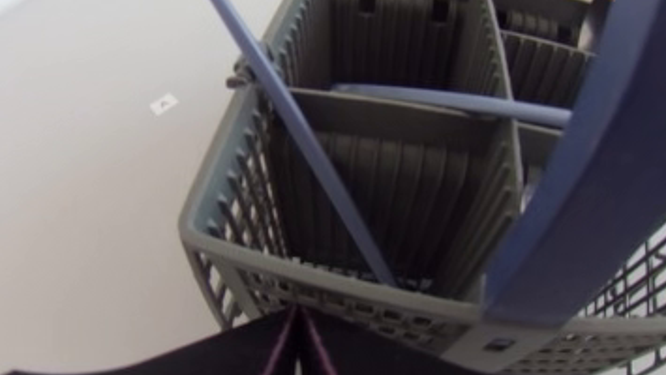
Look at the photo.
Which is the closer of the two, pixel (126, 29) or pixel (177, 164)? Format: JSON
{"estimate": "pixel (177, 164)"}
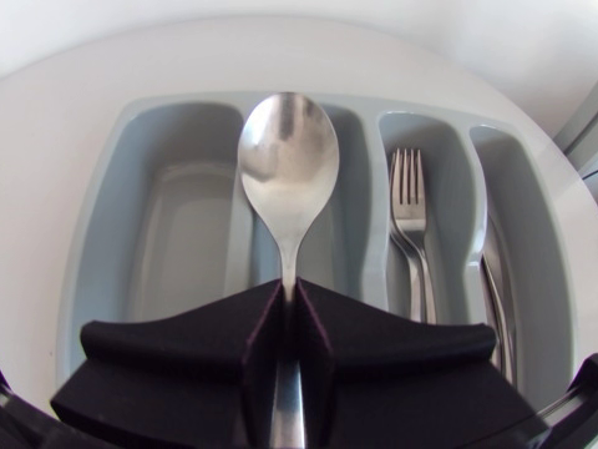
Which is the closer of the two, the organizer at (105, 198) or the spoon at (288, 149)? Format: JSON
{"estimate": "spoon"}
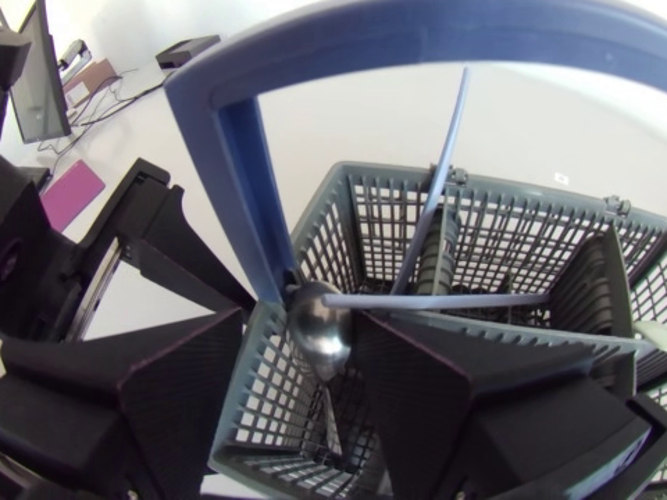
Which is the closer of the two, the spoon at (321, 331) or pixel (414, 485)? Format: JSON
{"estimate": "pixel (414, 485)"}
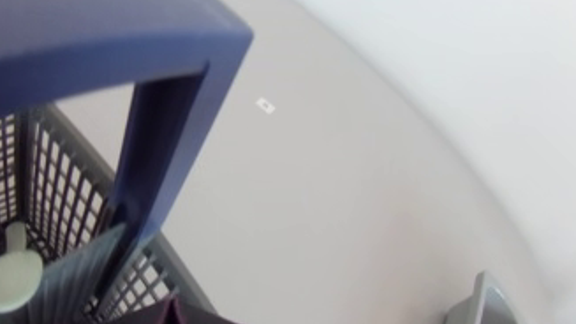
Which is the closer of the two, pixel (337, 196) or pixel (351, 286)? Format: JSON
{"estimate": "pixel (351, 286)"}
